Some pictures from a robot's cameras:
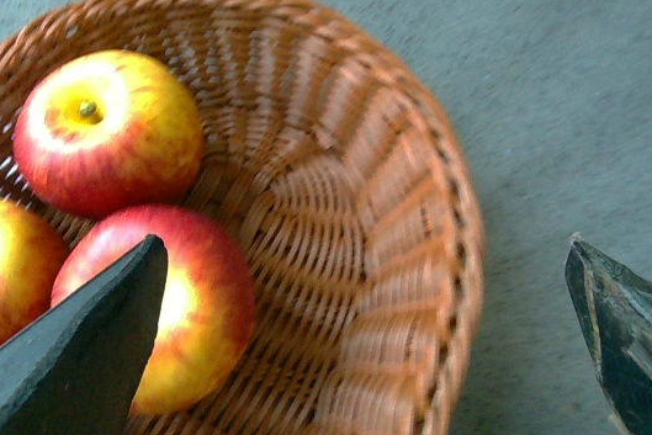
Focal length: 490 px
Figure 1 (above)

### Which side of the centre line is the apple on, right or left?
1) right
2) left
2)

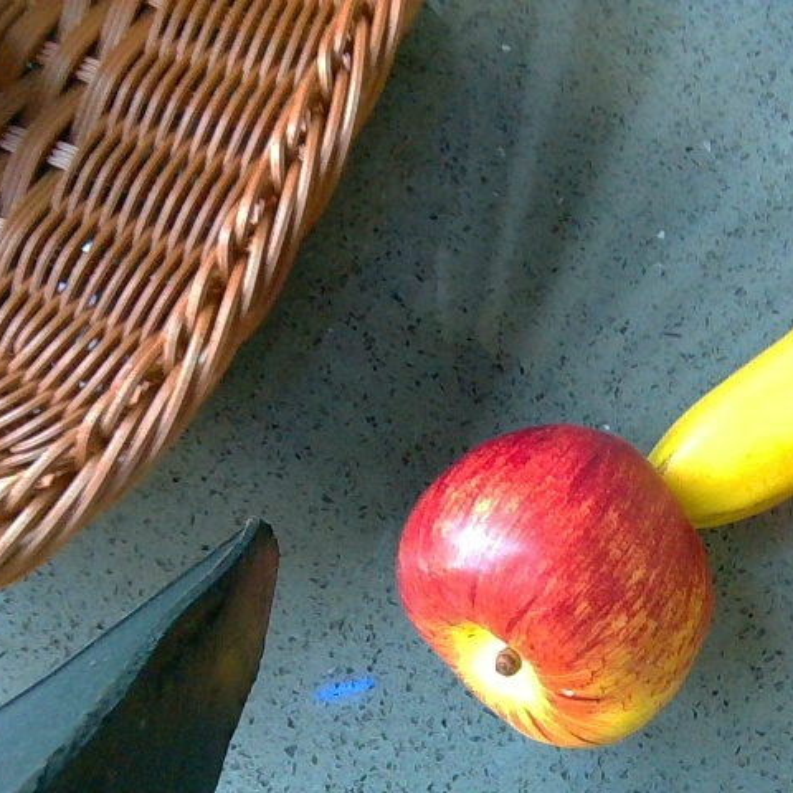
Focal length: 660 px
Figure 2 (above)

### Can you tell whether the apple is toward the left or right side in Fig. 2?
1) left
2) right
2)

